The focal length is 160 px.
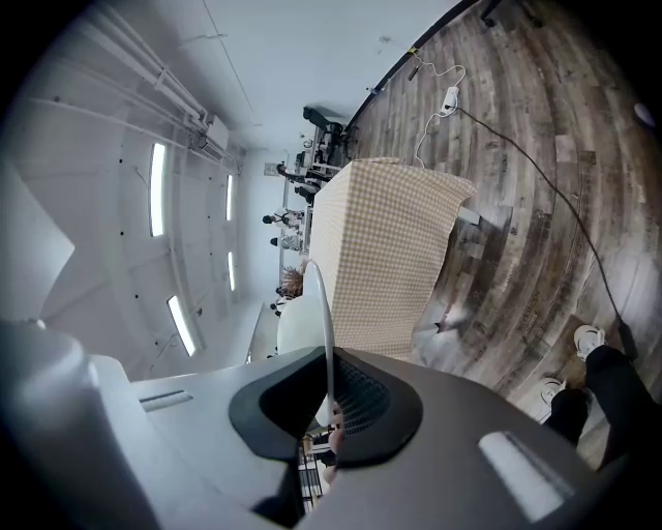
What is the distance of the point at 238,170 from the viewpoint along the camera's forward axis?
13.520ft

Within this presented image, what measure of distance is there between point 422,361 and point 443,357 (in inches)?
7.53

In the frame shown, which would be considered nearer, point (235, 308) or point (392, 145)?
point (392, 145)

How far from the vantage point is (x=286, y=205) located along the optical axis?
506.2 centimetres

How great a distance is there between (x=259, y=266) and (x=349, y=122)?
5.27 metres

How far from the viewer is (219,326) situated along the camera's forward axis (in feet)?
13.57

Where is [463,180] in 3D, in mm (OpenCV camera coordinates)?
(508, -335, 445)

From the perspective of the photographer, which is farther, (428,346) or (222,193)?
(222,193)

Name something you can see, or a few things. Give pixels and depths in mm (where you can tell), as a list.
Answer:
- plate (322, 312)
- table (384, 249): 530 mm

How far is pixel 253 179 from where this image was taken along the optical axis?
4491 millimetres

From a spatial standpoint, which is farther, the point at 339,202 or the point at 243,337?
the point at 243,337

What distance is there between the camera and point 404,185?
46.5cm

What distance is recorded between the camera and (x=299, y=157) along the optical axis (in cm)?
426.4

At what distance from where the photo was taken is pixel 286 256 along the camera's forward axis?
18.965 feet

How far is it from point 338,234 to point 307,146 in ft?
14.26

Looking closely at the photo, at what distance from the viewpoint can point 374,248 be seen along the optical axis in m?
0.52

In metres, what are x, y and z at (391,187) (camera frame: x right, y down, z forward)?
(0.197, -0.262, 0.459)

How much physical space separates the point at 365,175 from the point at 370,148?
6.920 feet
